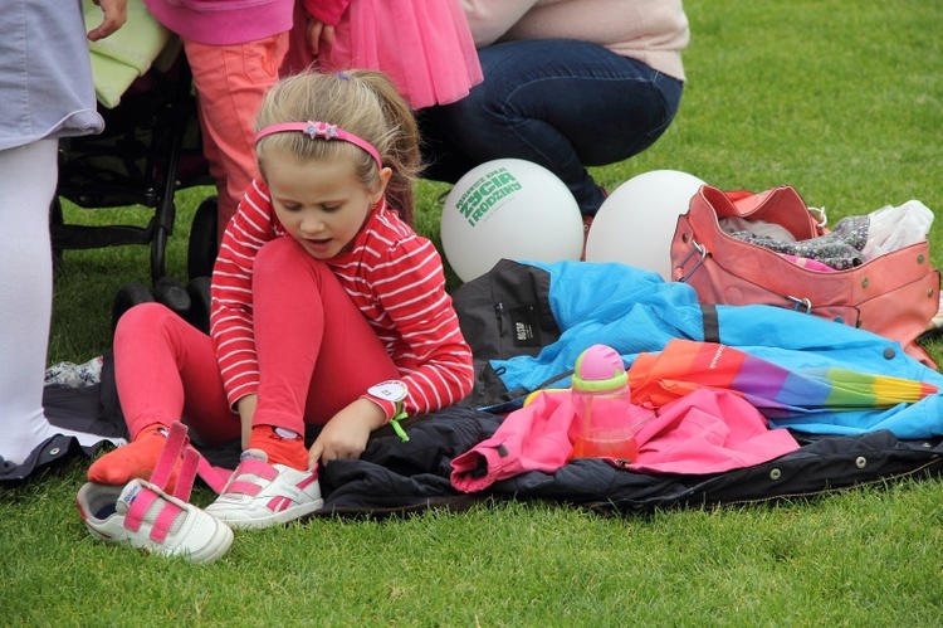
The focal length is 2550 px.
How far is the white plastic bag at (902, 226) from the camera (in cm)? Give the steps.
Edge pixels: (867, 238), (934, 214)
True size ~ 19.4 cm
Apparent size = sqrt((934 - 867)**2 + (238 - 214)**2) = 71 px
Depth = focal length * true size / apparent size = 2550 * 19.4 / 71 = 696.8 cm
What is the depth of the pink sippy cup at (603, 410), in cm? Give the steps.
Edge pixels: (601, 343), (603, 458)
True size ~ 24.7 cm
Apparent size = sqrt((603 - 601)**2 + (458 - 343)**2) = 115 px
Depth = focal length * true size / apparent size = 2550 * 24.7 / 115 = 547.7 cm
